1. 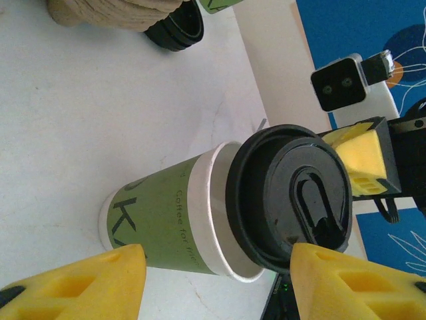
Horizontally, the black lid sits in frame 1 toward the right.
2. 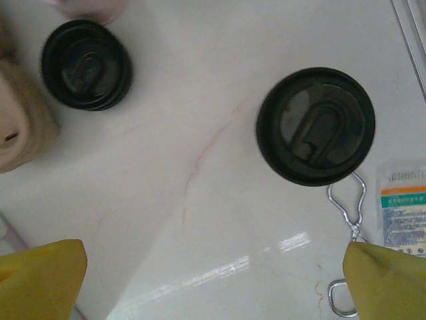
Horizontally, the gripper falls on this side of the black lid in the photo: left
